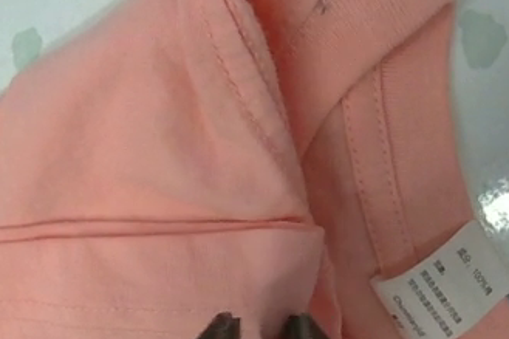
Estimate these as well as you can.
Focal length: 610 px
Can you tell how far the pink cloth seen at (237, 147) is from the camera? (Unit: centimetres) Its depth is about 14.8 cm.
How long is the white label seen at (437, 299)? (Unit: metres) around 0.034 m
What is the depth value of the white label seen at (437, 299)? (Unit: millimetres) The white label seen at (437, 299) sits about 172 mm away.
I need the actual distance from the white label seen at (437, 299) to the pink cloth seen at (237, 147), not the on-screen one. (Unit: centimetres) I'd say 7.1 cm.
